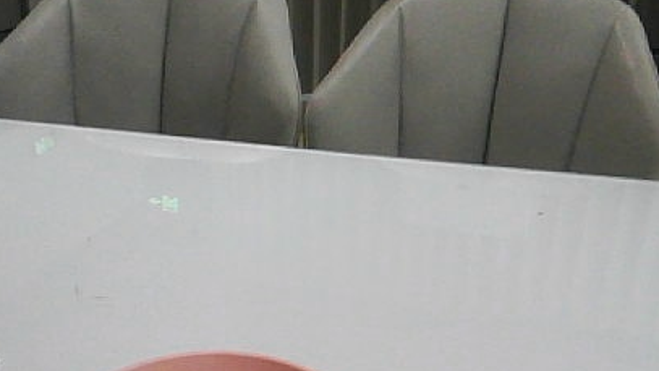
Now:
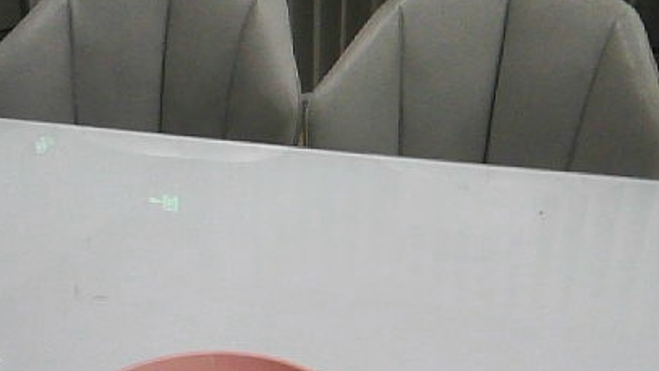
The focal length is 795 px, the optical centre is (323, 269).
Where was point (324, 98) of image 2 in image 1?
[324, 98]
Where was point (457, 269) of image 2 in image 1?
[457, 270]
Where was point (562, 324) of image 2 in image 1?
[562, 325]
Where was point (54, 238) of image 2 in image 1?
[54, 239]
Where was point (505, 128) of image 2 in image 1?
[505, 129]
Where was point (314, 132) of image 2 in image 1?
[314, 132]
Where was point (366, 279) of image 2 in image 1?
[366, 279]
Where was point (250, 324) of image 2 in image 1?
[250, 325]
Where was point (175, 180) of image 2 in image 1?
[175, 181]
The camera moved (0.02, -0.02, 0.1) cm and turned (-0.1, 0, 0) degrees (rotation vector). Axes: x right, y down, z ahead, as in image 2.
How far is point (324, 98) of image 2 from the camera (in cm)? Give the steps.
Same point in image 1: (324, 98)
Lens distortion: small
Without the rotation = (324, 98) rotated by (0.1, 0, 0) degrees = (324, 97)
Parallax in y = 97 − 98 = -1 px, too small to triangulate
Depth ≈ 109.0 cm
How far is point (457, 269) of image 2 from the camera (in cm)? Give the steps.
Same point in image 1: (457, 270)
Lens distortion: small
Without the rotation = (457, 270) rotated by (0.1, 0, 0) degrees = (457, 269)
Parallax in x = 457 − 457 = 0 px, too small to triangulate
Depth ≈ 62.3 cm
